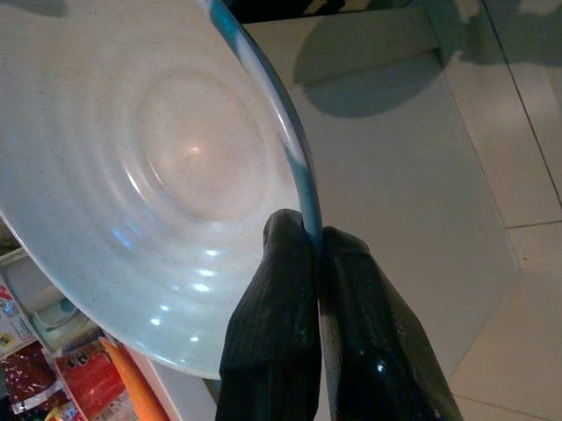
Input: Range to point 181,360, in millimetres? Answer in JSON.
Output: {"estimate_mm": 156}
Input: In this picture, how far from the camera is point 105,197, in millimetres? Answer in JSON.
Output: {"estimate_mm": 172}
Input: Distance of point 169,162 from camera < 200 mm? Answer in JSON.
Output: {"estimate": true}
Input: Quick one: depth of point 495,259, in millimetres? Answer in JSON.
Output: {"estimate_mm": 773}
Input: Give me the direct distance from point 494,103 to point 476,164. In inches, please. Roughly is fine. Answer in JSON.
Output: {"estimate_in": 5}
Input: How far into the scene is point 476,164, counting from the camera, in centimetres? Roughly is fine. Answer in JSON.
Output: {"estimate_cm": 79}
